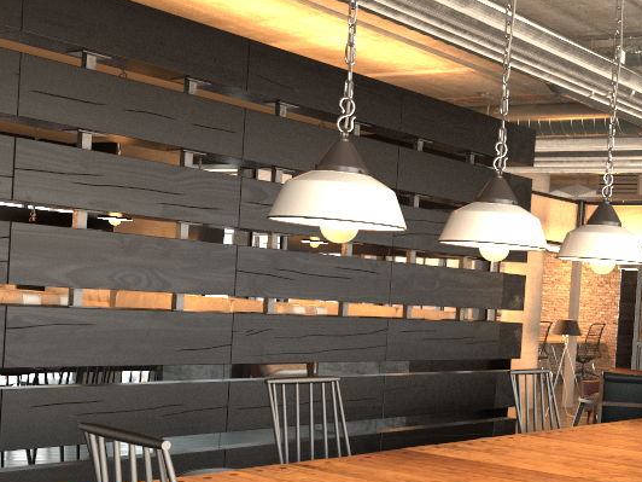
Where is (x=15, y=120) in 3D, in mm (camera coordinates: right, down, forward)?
(-1349, -545, 5579)

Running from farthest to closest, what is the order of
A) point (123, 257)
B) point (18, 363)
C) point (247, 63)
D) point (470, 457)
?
point (247, 63), point (123, 257), point (18, 363), point (470, 457)

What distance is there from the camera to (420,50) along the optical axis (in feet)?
24.5

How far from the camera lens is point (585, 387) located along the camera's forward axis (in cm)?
1139

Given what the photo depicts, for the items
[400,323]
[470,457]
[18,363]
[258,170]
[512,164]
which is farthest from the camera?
[258,170]

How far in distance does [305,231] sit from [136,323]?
1.20 meters

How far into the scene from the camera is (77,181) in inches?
220

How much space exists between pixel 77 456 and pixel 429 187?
2870mm

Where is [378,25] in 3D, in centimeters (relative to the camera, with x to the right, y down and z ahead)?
(38, -140, 697)

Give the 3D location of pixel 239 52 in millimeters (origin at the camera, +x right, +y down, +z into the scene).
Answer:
(-408, -1036, 6198)

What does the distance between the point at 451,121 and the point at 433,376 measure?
5.98ft

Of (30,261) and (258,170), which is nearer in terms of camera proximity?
(30,261)

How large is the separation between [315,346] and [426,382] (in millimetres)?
1059

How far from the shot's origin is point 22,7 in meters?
5.42

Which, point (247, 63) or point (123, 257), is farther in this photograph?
point (247, 63)

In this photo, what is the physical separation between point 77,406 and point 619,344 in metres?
13.9

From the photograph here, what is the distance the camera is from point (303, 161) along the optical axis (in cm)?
651

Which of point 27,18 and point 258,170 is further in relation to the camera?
point 258,170

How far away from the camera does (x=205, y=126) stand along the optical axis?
6055mm

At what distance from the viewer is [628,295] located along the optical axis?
18019 mm

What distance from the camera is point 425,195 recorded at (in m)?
7.25

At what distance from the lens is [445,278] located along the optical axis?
24.2ft

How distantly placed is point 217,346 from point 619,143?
385 cm
